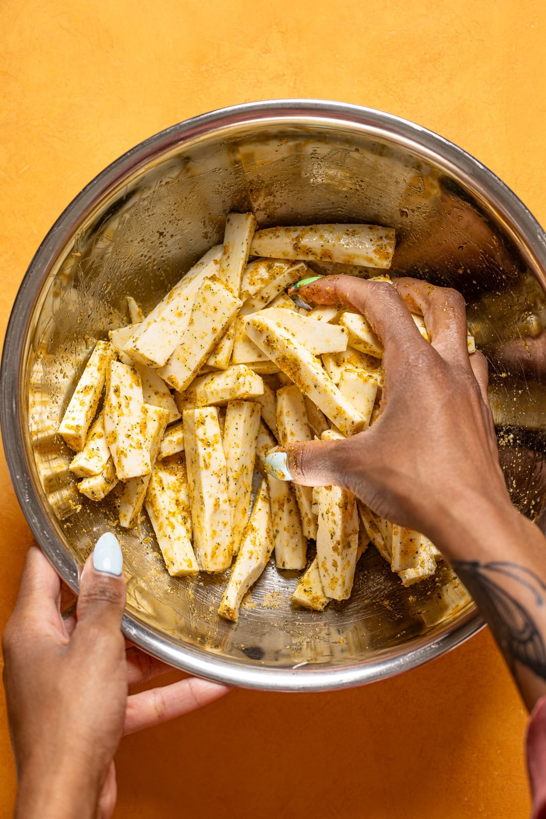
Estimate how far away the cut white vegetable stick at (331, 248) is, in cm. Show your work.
Edges: (254, 234), (395, 248)
Physical size ≈ 8.5 cm
Size in pixels = √((395 - 254)² + (248 - 234)²) = 142 px
Focal length ≈ 960 px
Depth = focal length · physical size / size in pixels = 960 · 8.5 / 142 = 57.5 cm
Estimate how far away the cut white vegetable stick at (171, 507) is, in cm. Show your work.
Edges: (161, 461), (176, 576)
Physical size ≈ 6.7 cm
Size in pixels = √((176 - 161)² + (576 - 461)²) = 116 px
Depth = focal length · physical size / size in pixels = 960 · 6.7 / 116 = 55.4 cm
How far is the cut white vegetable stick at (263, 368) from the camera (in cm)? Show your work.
Edges: (245, 362), (280, 370)
Physical size ≈ 2.1 cm
Size in pixels = √((280 - 245)² + (370 - 362)²) = 36 px
Depth = focal length · physical size / size in pixels = 960 · 2.1 / 36 = 56.0 cm
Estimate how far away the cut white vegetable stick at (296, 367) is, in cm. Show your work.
Edges: (249, 315), (361, 430)
Physical size ≈ 9.0 cm
Size in pixels = √((361 - 249)² + (430 - 315)²) = 161 px
Depth = focal length · physical size / size in pixels = 960 · 9.0 / 161 = 53.7 cm
